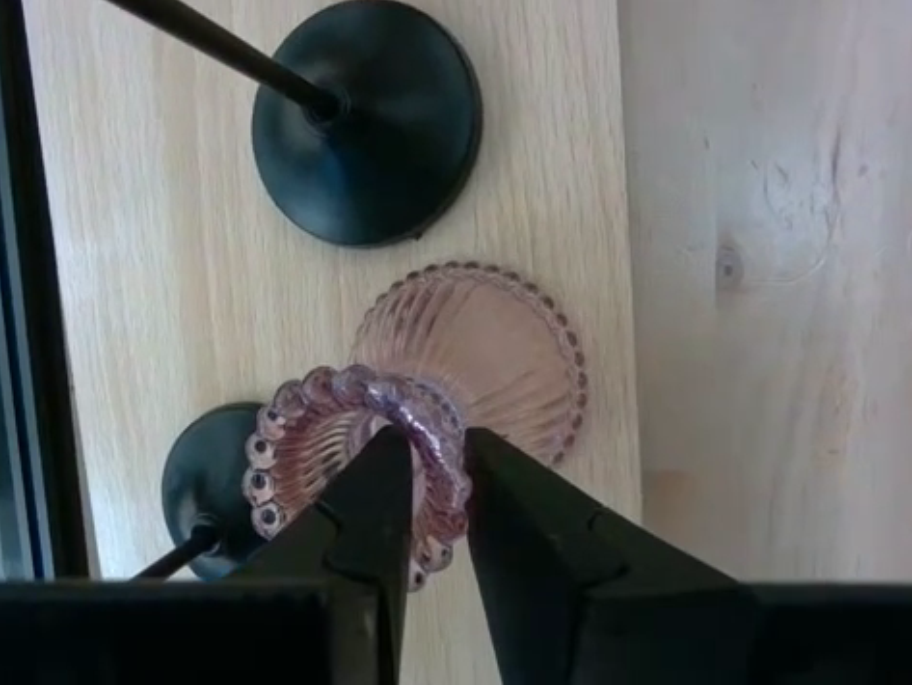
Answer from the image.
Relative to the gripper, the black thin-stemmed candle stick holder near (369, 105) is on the left.
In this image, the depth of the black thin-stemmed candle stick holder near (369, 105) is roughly 16 cm.
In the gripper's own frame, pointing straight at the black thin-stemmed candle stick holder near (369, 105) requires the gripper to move up.
